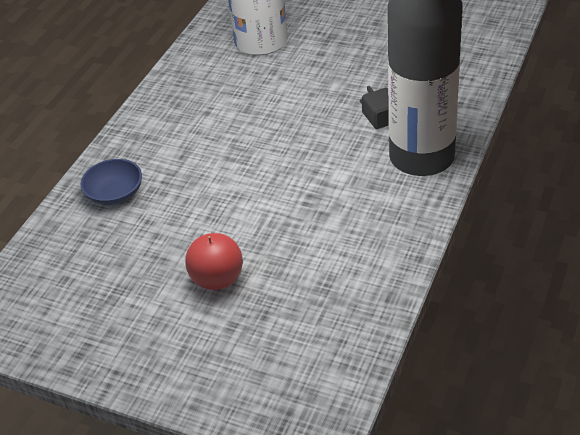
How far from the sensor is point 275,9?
4.770ft

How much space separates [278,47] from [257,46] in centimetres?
3.6

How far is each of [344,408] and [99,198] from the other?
0.46m

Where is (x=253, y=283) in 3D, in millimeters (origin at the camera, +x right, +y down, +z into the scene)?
(-44, 80, 1174)

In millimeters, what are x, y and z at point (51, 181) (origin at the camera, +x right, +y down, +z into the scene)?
(-566, -85, 2313)

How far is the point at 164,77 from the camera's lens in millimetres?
1484

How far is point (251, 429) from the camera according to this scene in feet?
3.38

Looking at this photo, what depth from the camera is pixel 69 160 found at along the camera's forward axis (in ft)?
7.75

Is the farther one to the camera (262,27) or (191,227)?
(262,27)

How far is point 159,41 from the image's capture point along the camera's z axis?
269.1 centimetres

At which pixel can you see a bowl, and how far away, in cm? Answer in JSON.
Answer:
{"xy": [112, 181], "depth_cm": 131.9}

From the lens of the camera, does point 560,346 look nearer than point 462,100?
No

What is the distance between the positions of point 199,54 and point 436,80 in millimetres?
476

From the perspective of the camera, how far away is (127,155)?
1.36 meters

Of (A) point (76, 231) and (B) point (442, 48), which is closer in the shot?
(B) point (442, 48)

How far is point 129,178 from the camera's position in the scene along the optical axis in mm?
1317

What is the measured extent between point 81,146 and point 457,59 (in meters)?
1.41

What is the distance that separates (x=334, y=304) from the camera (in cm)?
114.0
